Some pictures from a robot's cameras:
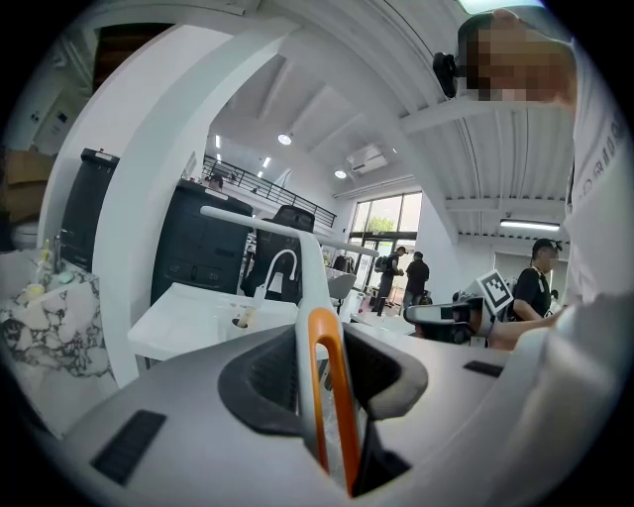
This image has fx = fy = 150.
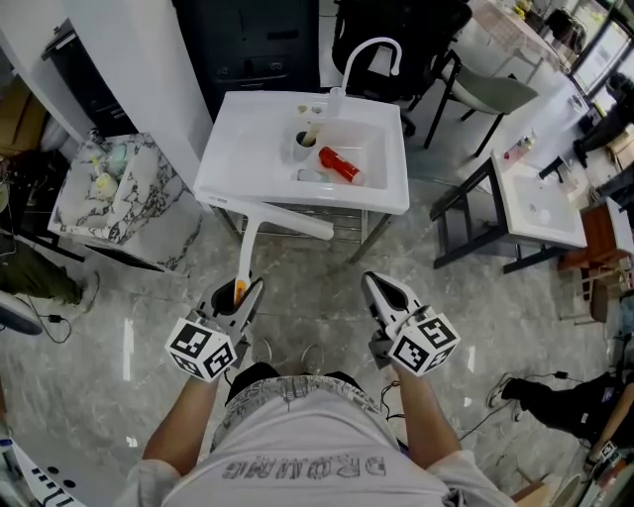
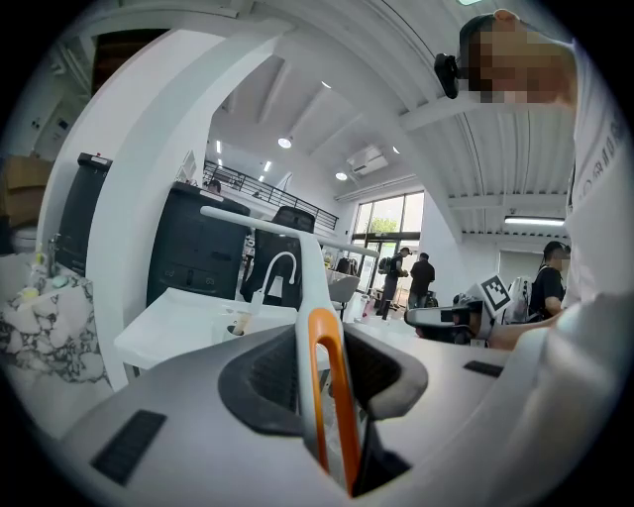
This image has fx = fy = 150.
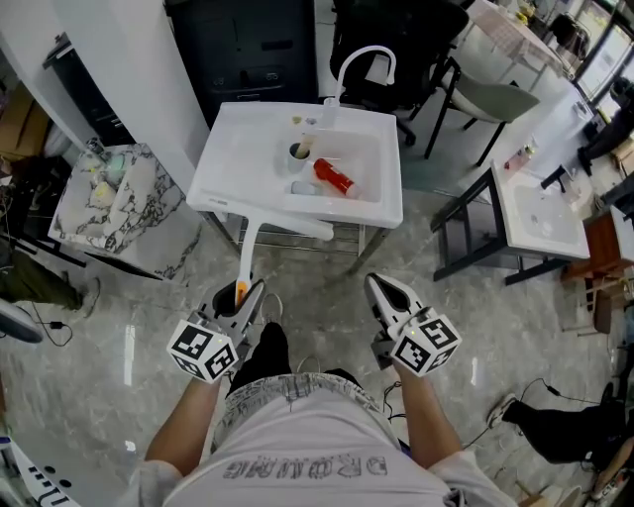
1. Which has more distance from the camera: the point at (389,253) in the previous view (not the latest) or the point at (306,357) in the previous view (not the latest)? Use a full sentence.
Measured from the camera, the farther of the point at (306,357) in the previous view (not the latest) and the point at (389,253) in the previous view (not the latest) is the point at (389,253) in the previous view (not the latest).
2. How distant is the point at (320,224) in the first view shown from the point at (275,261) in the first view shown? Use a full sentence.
The actual distance between the point at (275,261) in the first view shown and the point at (320,224) in the first view shown is close to 5.60 m.
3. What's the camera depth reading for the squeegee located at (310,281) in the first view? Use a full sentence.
The depth at the squeegee located at (310,281) in the first view is 0.10 m.
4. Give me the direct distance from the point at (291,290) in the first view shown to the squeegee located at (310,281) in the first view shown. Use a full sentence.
The real-world distance between the point at (291,290) in the first view shown and the squeegee located at (310,281) in the first view shown is approximately 1.11 m.
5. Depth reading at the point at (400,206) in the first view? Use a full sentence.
The point at (400,206) in the first view is at a depth of 5.03 m.
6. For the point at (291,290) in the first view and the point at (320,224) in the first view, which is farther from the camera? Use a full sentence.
Out of the point at (291,290) in the first view and the point at (320,224) in the first view, the one further from the camera is the point at (320,224) in the first view.
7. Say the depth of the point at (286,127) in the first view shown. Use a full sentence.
The point at (286,127) in the first view shown is at a depth of 4.76 m.
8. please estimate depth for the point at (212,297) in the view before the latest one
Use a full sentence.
The point at (212,297) in the view before the latest one appears at a camera distance of 0.64 m.
